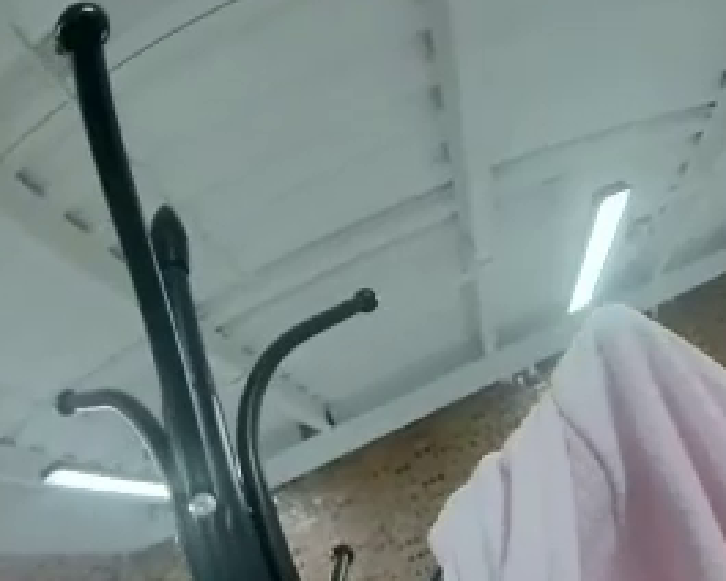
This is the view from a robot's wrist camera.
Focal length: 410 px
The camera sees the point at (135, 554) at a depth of 308 centimeters.
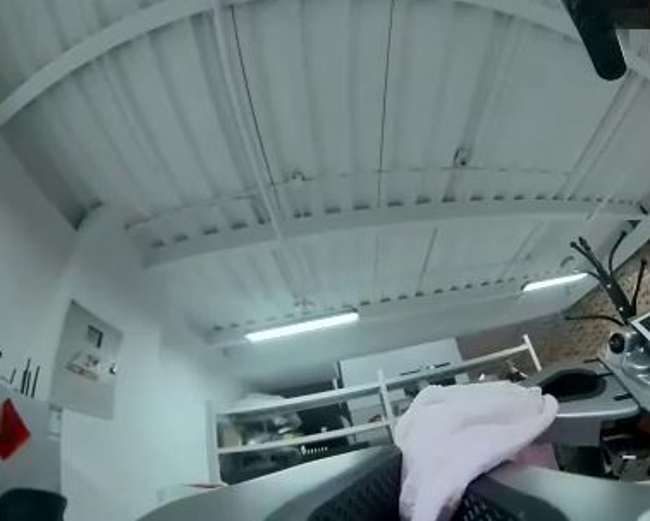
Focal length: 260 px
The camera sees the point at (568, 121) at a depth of 131 centimeters.
